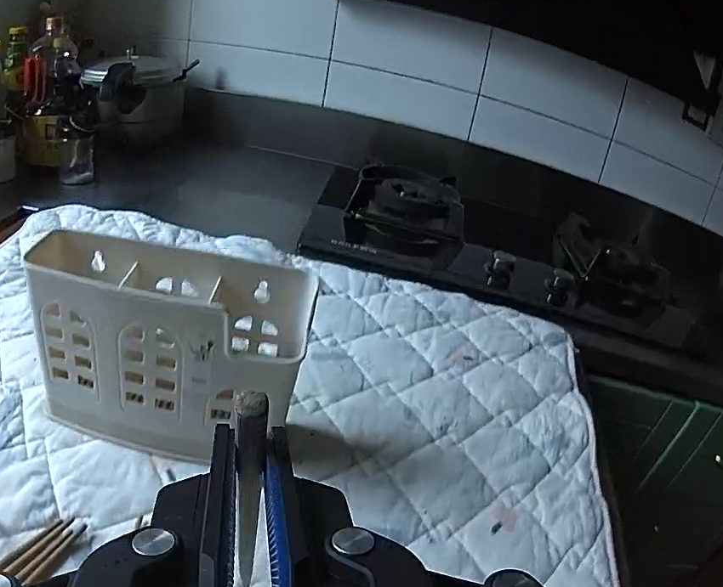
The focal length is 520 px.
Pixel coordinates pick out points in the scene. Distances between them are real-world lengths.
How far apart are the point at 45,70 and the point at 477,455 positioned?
878 mm

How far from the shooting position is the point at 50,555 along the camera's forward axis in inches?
10.03

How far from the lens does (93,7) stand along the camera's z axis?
101.1 cm

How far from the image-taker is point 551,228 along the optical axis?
1111 mm

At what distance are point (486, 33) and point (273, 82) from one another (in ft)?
1.585

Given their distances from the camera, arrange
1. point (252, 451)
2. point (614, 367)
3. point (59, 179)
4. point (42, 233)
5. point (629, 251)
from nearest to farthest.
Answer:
point (252, 451) → point (42, 233) → point (614, 367) → point (59, 179) → point (629, 251)

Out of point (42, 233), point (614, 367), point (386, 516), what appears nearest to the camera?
point (386, 516)

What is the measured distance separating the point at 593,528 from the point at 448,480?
0.466 feet

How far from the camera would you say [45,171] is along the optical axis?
0.820 m

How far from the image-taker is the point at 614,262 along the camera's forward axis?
2.904 feet

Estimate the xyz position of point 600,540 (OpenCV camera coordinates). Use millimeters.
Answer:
(216, 203, 381)

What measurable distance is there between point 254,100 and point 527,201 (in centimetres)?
64.6

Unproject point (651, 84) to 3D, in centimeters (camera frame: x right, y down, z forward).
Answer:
(64.6, -43.5, 93.5)

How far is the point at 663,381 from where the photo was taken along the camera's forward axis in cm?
73.0

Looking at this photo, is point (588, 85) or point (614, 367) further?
point (588, 85)

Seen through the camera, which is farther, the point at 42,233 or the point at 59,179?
the point at 59,179

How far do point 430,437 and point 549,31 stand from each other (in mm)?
866

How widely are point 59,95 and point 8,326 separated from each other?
538mm

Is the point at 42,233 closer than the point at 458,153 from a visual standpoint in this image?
Yes

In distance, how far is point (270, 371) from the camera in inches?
12.86

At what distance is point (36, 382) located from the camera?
1.241 feet

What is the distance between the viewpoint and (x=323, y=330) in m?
0.549

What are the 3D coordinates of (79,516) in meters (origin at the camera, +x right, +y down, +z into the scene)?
(-0.183, 0.152, 0.292)
